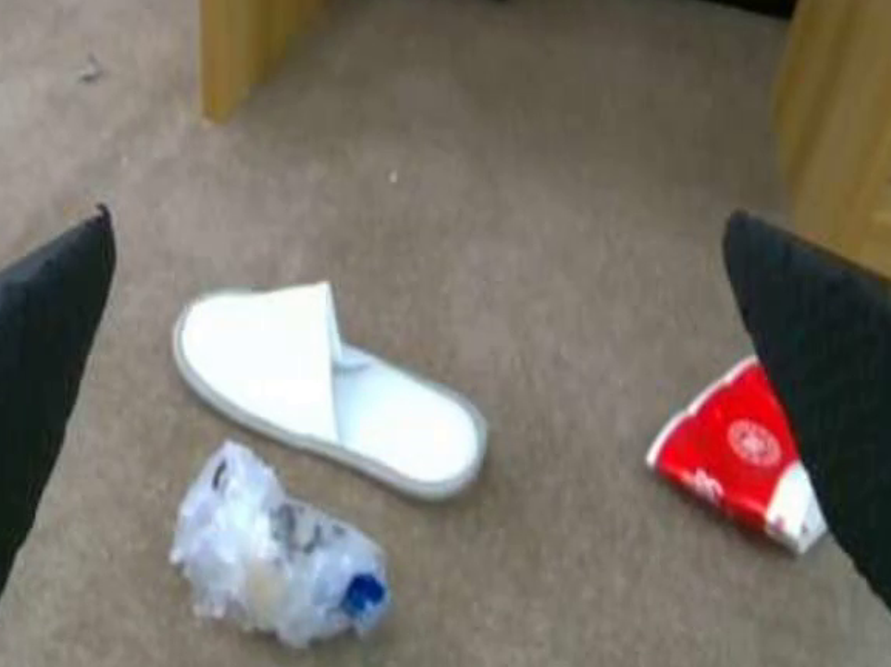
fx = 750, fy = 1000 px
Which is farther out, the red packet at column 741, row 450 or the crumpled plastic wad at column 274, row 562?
The red packet

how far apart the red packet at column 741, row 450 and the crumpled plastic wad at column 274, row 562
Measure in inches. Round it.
15 inches

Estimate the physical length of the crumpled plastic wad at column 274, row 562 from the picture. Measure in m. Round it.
0.14 meters

